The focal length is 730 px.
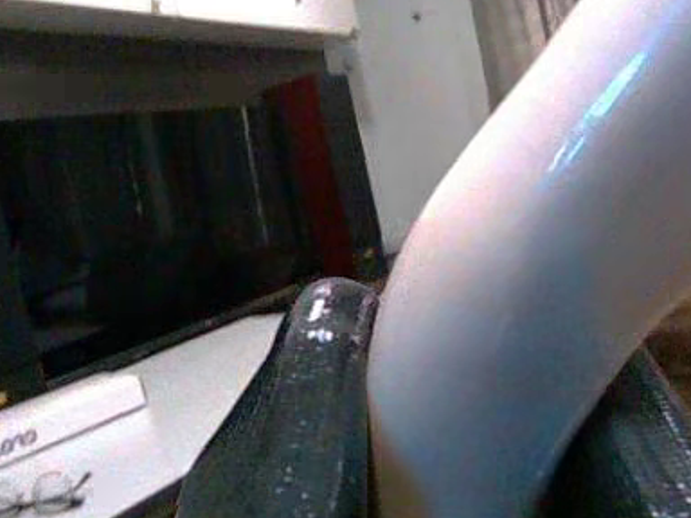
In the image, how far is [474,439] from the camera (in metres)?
0.062

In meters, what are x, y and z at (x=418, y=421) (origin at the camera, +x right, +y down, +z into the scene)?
(0.006, 0.014, 0.063)

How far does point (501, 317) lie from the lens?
0.059 m

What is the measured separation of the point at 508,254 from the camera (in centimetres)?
5.9

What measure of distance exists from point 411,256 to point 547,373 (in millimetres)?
16

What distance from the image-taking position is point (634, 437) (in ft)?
0.204

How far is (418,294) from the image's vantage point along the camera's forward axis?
6.4 centimetres

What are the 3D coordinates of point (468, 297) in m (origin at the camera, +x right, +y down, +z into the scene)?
(0.010, 0.003, 0.060)

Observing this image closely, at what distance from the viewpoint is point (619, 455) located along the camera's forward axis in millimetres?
61

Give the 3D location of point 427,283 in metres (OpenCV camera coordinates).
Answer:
(0.007, 0.002, 0.064)

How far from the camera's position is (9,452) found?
3.554 ft

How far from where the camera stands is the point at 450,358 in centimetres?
6.1

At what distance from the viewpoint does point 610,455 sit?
6.2 cm
